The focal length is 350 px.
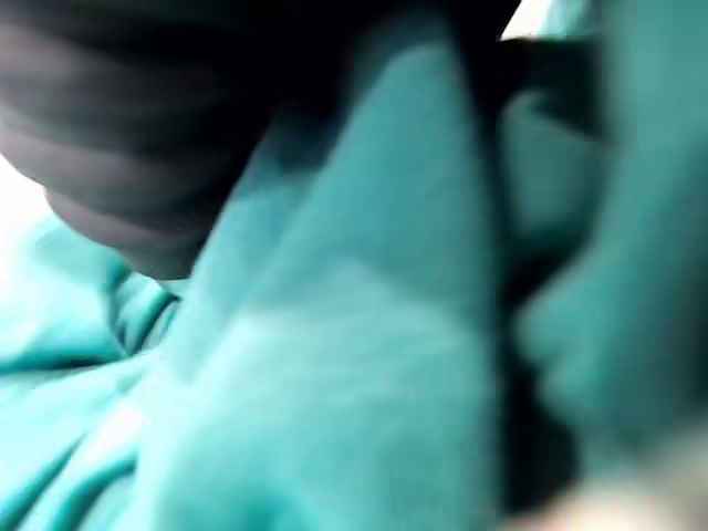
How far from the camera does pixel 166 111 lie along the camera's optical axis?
0.065 meters

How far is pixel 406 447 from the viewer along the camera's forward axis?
78 mm

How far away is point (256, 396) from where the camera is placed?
0.182 feet

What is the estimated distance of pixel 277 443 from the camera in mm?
66

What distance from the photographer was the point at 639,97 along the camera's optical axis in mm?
42

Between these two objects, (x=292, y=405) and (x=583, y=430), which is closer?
(x=583, y=430)

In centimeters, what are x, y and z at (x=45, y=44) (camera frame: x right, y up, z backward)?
(-5.9, 4.8, -6.9)

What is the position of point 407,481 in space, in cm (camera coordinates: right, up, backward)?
(1.5, -4.2, -7.3)

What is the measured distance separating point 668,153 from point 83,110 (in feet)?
0.298

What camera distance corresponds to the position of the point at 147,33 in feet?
0.204

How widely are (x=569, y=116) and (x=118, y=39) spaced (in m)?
0.077

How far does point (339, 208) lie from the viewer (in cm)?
5.4

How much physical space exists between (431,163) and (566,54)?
25 millimetres

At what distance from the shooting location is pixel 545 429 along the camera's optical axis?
1.79 inches

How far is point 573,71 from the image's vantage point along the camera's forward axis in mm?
50

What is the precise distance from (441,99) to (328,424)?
0.218 ft

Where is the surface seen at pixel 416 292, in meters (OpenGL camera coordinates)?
(0.011, -0.002, -0.049)

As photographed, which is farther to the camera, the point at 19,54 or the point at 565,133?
the point at 19,54

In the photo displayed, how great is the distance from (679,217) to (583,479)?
0.134 feet
